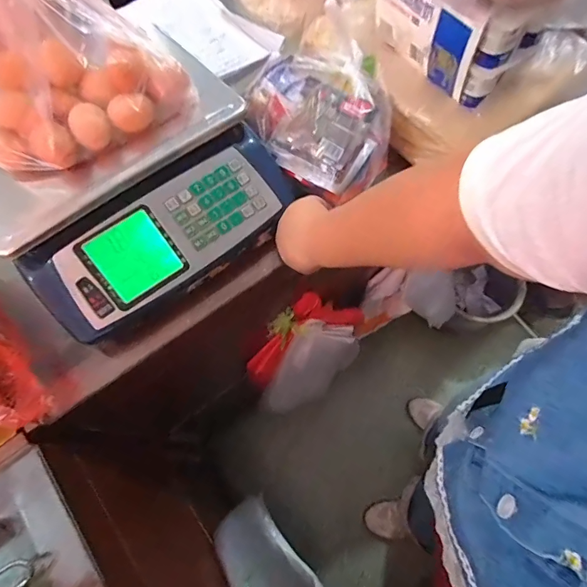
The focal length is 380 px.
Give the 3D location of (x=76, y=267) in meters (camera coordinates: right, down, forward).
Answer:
(-0.264, -0.030, 0.467)

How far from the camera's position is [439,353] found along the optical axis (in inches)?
52.09

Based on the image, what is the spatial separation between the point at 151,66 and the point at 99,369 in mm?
381

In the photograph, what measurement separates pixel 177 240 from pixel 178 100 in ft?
0.561

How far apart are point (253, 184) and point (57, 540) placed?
493 millimetres

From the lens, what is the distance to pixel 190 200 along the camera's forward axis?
50.2 cm

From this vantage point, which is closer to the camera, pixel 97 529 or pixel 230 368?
pixel 97 529

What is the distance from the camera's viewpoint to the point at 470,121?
0.546 metres

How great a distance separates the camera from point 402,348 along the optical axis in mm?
1334

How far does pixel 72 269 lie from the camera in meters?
0.466

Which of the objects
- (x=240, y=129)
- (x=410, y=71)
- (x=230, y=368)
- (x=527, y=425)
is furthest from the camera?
(x=230, y=368)

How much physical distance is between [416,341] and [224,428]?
0.716m

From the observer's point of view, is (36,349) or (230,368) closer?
(36,349)

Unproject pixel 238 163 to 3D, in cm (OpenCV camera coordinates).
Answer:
(-7.3, -17.1, 51.7)

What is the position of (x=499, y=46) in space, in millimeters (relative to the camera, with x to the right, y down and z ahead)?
(254, -303, 485)

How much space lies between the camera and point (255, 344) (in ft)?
3.601

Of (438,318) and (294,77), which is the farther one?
(438,318)

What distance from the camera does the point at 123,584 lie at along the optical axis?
0.432 m

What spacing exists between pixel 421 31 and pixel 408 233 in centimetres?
35.6

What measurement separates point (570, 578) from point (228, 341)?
92.7 centimetres

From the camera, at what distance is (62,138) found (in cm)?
44.4

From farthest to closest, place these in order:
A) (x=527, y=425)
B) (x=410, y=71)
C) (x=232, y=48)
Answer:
(x=232, y=48), (x=410, y=71), (x=527, y=425)

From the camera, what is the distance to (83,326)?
471mm
